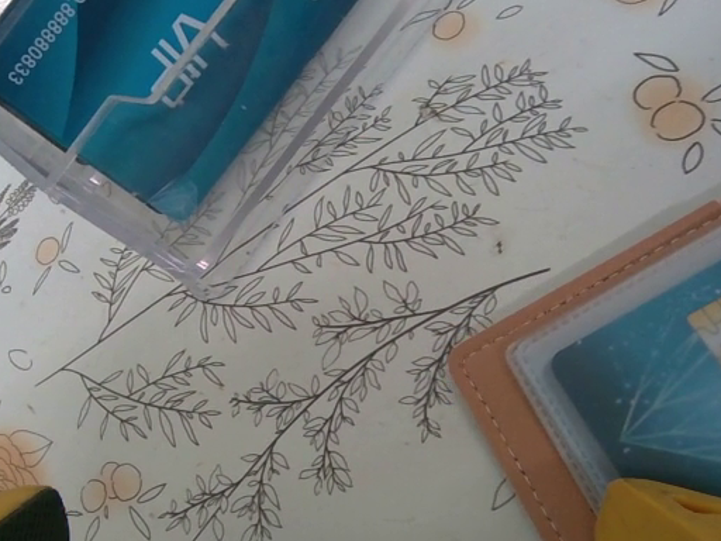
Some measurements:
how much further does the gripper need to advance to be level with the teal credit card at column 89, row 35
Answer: 6.2 cm
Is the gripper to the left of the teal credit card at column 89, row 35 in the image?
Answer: no
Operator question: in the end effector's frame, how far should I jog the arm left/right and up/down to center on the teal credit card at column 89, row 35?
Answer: 5.2 cm left and 7.3 cm up
